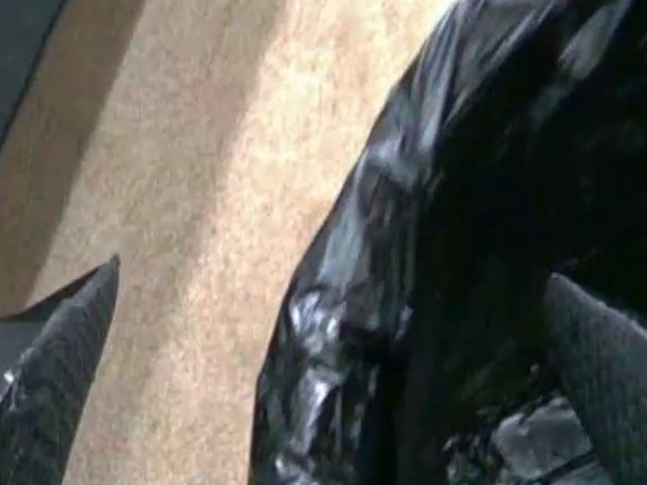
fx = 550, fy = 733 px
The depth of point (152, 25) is 21.3 in.
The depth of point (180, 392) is 16.4 in.
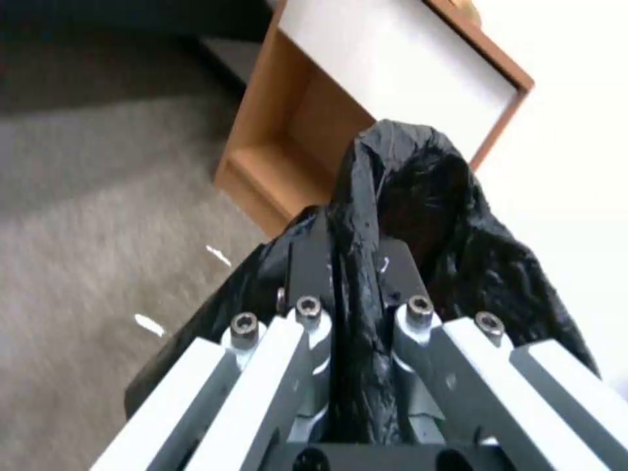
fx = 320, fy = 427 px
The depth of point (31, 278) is 14.8 in.
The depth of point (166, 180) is 24.1 in.
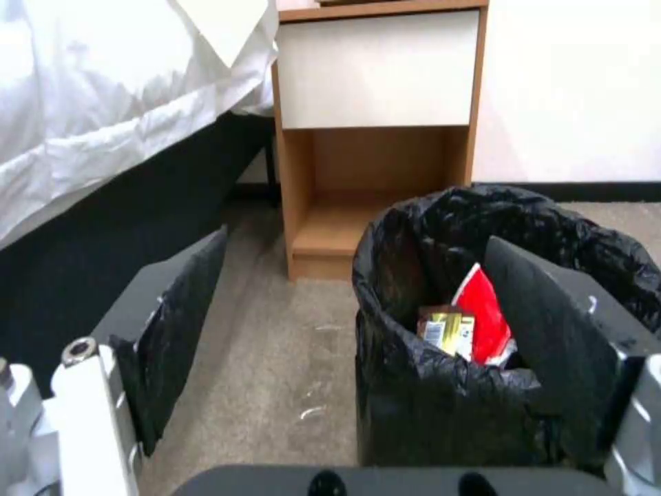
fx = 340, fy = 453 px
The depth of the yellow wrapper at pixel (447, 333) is 17.0 in.
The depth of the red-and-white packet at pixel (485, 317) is 16.4 in.
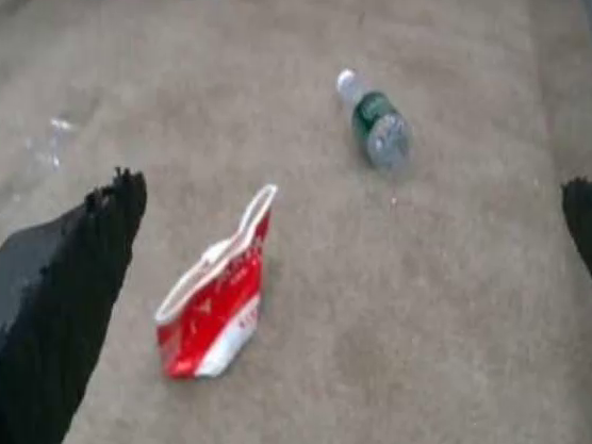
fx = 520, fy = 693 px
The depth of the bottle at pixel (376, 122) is 26.2 in.
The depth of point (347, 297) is 21.8 in.
